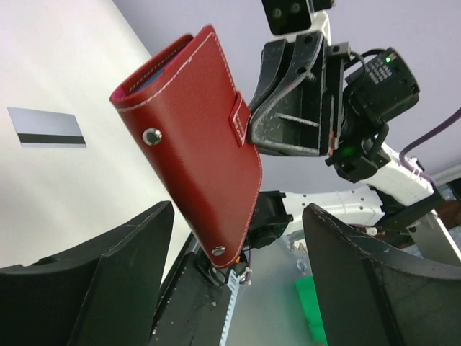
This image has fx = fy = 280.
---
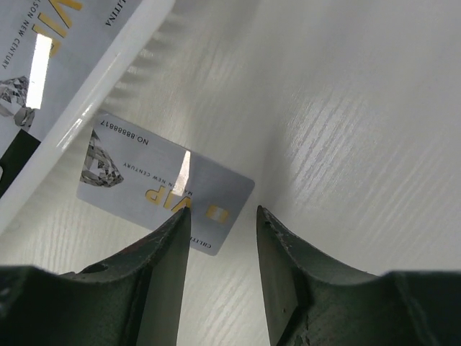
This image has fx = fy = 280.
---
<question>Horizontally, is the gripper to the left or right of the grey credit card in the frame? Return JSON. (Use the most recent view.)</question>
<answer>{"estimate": "right"}</answer>
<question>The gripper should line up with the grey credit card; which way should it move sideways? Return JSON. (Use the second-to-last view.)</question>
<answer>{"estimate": "left"}</answer>
